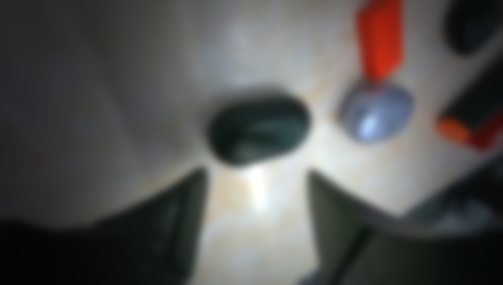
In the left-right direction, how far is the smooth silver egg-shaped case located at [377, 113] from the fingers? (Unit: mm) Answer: Right by 87 mm
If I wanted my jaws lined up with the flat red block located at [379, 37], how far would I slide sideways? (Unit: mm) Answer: Right by 80 mm
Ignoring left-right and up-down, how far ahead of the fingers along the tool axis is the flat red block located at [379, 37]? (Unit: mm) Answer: 76 mm
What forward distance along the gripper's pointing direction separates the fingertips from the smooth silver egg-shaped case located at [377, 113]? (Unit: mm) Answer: 53 mm
